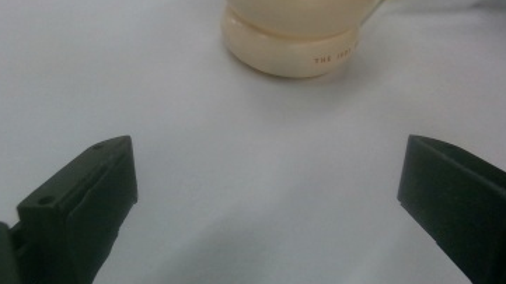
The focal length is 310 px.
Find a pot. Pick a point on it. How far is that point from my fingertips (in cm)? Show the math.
Where the fingertips would meet: pixel (263, 150), depth ≈ 11.4 cm
Pot: pixel (297, 21), depth ≈ 17.7 cm
Ahead = object depth - fingertip depth = 17.7 - 11.4 = 6.3 cm
Right of the fingertips ≈ 2.6 cm
Down from the fingertips ≈ -7.1 cm
Total distance = √(ahead² + right² + down²) = √(6.3² + 2.6² + (-7.1)²) = 9.8 cm
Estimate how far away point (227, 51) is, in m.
0.236
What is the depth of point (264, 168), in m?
0.167
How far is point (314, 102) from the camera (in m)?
0.203
